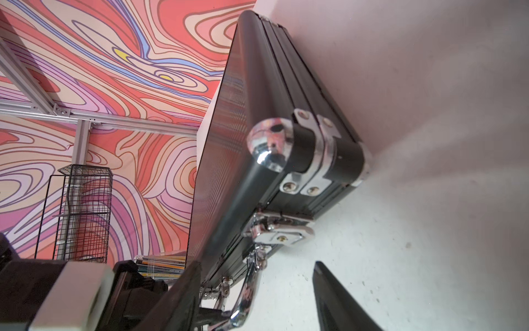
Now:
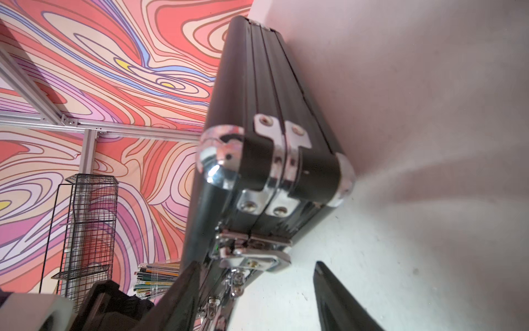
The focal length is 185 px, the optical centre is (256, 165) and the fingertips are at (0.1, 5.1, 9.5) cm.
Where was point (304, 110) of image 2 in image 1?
[325, 105]
